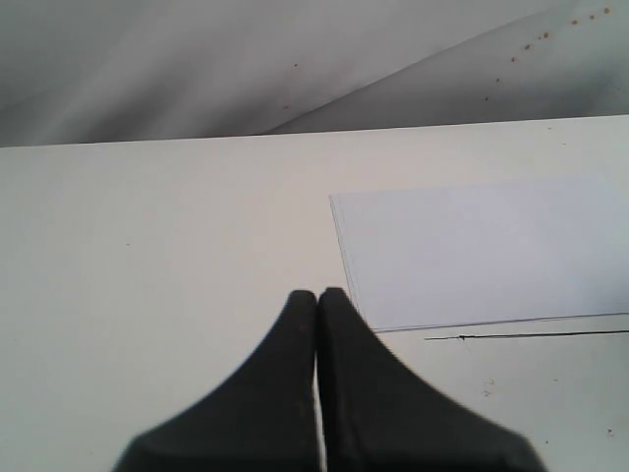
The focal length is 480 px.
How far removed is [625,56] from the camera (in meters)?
0.807

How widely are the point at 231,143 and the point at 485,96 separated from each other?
444mm

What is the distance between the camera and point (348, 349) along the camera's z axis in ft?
0.285

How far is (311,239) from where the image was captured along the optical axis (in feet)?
1.547

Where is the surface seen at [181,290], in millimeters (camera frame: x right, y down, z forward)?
(-112, 65, 415)

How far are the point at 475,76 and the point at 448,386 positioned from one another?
608mm

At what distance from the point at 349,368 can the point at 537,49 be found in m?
0.838

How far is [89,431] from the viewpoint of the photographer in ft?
1.012

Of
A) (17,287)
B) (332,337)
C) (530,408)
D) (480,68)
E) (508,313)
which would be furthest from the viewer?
(480,68)

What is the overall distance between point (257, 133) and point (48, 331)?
508 mm

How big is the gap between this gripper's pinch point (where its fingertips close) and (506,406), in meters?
0.247

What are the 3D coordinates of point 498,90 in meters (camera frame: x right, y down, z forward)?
(0.313, -0.207, 0.819)

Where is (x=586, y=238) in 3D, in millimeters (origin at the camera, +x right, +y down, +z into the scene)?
(257, 23, 458)

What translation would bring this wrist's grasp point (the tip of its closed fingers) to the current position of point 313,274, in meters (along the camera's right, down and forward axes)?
(-0.001, 0.022, 0.307)

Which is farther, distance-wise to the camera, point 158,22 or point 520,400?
point 158,22

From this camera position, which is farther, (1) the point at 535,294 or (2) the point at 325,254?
(2) the point at 325,254

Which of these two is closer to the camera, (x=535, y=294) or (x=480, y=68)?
(x=535, y=294)

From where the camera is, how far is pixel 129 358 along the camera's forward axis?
356 millimetres

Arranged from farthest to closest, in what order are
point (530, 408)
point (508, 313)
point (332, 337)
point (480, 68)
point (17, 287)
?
point (480, 68) > point (17, 287) > point (508, 313) > point (530, 408) > point (332, 337)

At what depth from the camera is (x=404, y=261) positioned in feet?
1.442

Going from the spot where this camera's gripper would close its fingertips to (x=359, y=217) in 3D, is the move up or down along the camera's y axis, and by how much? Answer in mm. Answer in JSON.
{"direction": "up", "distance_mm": 28}

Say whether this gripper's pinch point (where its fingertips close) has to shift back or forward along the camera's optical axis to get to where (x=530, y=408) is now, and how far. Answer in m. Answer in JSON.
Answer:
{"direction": "forward", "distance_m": 0.192}

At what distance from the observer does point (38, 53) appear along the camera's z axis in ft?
2.281

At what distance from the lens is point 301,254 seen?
45.3cm

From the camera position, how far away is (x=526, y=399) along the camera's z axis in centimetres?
31.7

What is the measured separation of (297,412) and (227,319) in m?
0.333

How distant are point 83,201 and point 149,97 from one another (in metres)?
0.272
